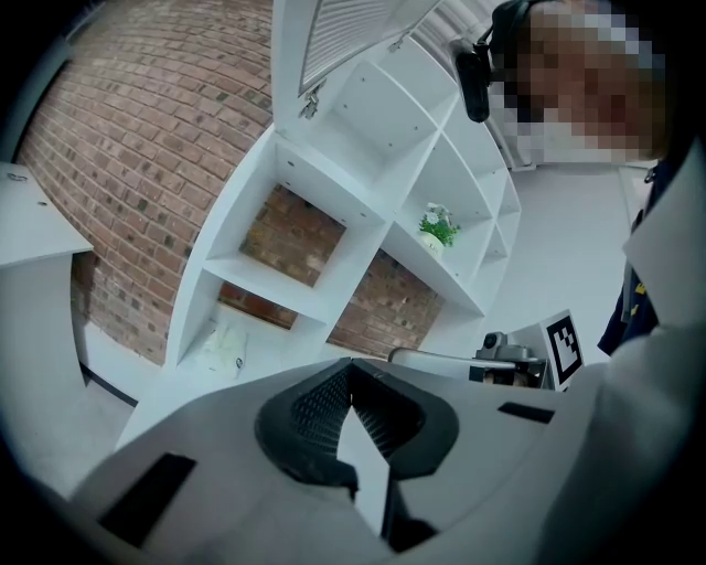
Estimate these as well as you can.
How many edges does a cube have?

A cube has twelve edges.

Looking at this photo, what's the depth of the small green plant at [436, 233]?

~0.493 meters

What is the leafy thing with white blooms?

A small potted plant

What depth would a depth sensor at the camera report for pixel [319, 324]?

~0.368 meters

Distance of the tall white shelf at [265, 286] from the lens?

~0.291 meters

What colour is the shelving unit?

White

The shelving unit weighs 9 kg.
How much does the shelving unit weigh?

The shelving unit weighs 9 kg.

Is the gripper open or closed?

Closed

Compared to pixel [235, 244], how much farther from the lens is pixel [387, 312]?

~0.456 meters

